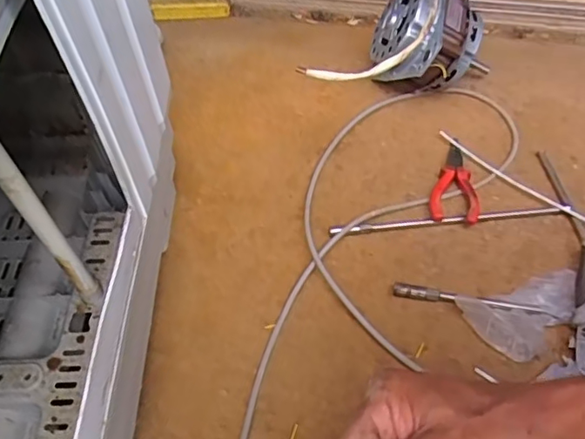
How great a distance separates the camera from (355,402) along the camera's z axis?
0.53 metres

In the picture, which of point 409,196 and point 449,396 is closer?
point 449,396

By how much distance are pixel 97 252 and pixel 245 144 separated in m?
0.27

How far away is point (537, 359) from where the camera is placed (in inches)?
20.85

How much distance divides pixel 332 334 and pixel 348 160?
0.24m

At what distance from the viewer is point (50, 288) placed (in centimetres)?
53.0

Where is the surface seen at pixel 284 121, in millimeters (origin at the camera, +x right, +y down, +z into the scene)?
(-11, -135, 750)

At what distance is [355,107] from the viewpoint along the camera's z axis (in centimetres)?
76.9

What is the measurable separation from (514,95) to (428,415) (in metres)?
0.60

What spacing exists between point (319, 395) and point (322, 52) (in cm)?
51.4

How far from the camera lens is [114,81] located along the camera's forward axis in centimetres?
38.9

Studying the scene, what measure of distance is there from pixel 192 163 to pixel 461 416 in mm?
515

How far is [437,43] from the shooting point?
654mm

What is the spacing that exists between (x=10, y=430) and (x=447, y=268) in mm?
447

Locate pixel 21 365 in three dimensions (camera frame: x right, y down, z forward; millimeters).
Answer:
(-227, 122, 457)

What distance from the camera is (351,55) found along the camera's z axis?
81.1cm

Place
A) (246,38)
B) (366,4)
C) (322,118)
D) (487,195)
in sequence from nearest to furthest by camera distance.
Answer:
(487,195) → (322,118) → (246,38) → (366,4)

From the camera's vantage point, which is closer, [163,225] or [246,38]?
[163,225]

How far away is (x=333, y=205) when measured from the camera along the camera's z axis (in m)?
0.67

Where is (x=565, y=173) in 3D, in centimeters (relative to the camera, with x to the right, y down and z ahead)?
(33.7, -5.6, 67.3)

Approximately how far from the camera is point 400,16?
2.247 feet

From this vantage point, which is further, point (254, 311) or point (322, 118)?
point (322, 118)

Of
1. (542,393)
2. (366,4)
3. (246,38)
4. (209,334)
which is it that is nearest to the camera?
(542,393)
